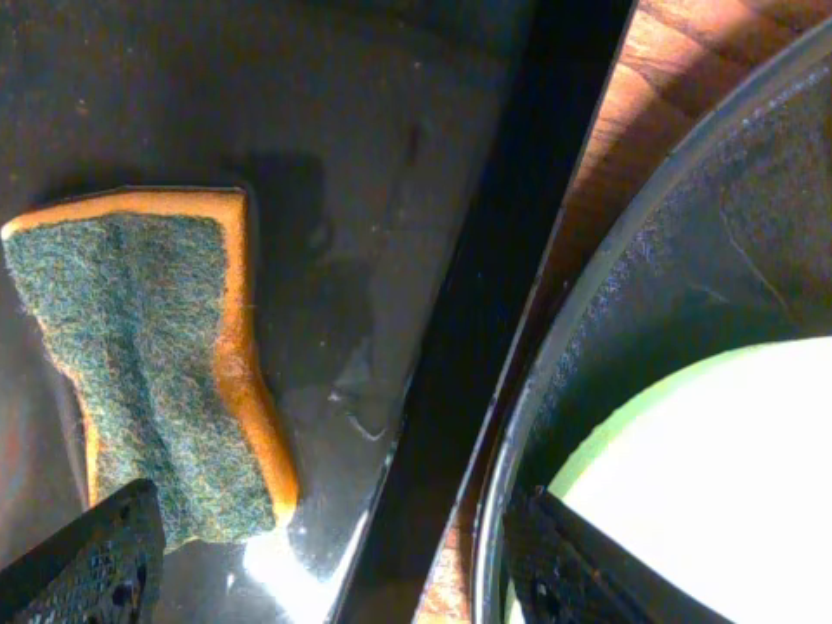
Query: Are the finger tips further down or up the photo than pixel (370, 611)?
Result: The finger tips are further up in the photo.
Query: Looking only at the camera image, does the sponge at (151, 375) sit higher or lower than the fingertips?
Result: The sponge at (151, 375) is higher in the camera image.
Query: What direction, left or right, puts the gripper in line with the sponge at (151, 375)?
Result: To grasp the sponge at (151, 375), the jaws have to slide left.
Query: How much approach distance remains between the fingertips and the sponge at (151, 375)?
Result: For the fingertips to be even with the sponge at (151, 375), the arm must advance 4.1 cm.
